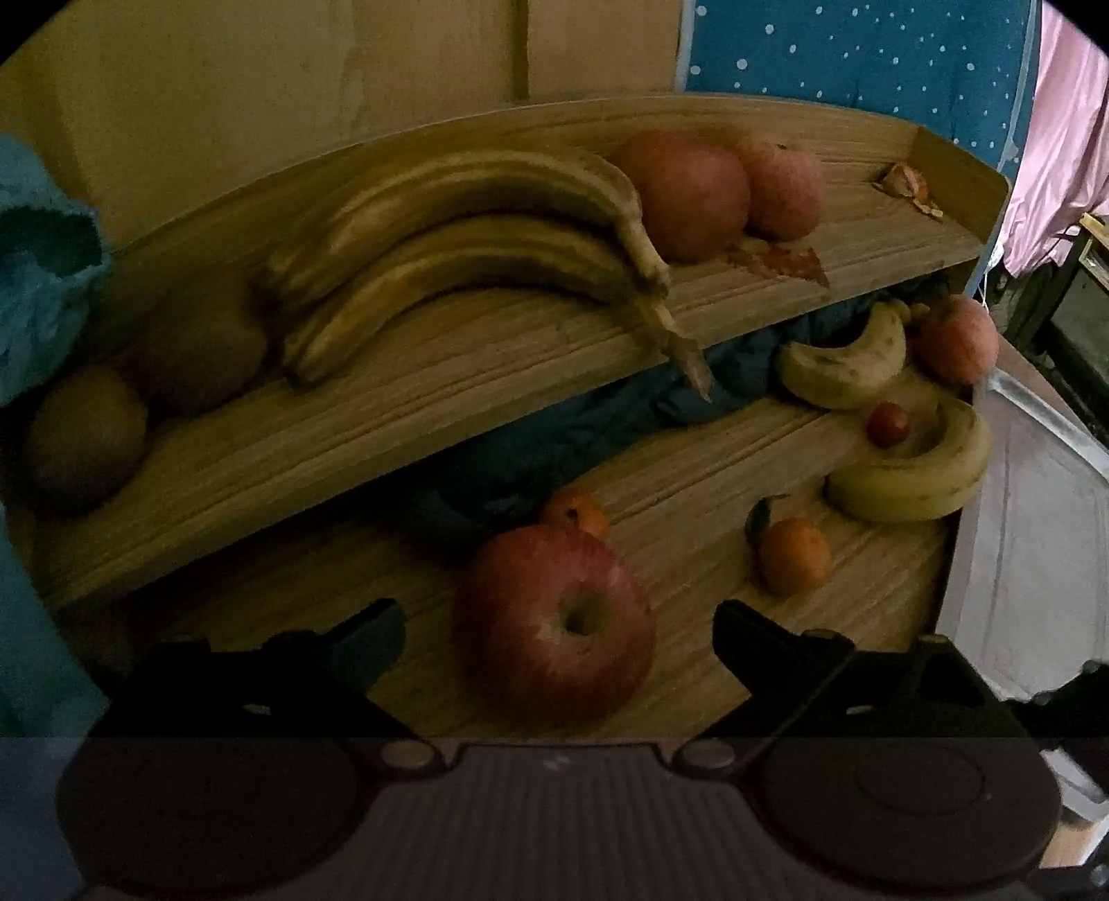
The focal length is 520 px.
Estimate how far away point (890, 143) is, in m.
0.30
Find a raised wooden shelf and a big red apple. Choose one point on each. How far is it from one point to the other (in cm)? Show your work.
Raised wooden shelf: pixel (484, 374), depth: about 18.3 cm
Big red apple: pixel (554, 624), depth: about 14.9 cm
Difference in the image plane: about 8.5 cm
Depth difference = 18.3 - 14.9 = 3.4 cm
Distance = sqrt(difference in the image plane^2 + depth difference^2) = sqrt(8.5^2 + 3.4^2) = 9.2 cm
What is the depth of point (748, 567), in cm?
21.4
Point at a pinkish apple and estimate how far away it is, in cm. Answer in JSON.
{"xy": [959, 338], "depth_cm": 24.8}
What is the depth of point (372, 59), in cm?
15.2
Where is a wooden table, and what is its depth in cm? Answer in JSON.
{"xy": [693, 500], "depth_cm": 23.4}
